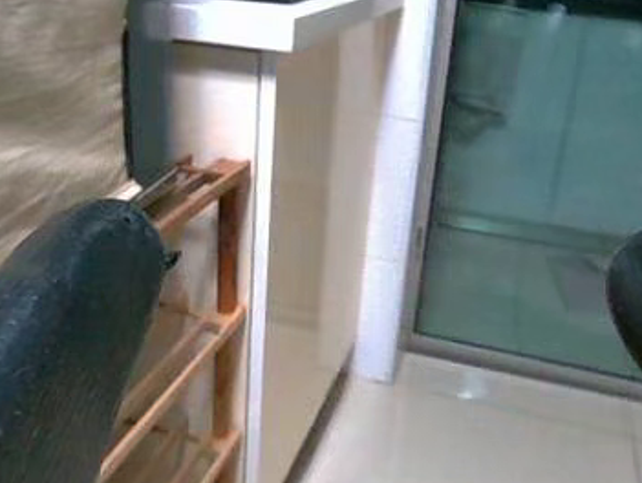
> What's the z-distance of pixel (26,354) from the camera? Roughly is fine.
66 millimeters
> Looking at this photo, what's the depth of pixel (344,414)? Roughly is fine.
1331 millimeters
> Give the depth of pixel (46,205) relative to the camera. Roughly is fine.
480 millimeters
> From where the camera is, is pixel (117,238) the more distant one compared to pixel (246,136)?
No
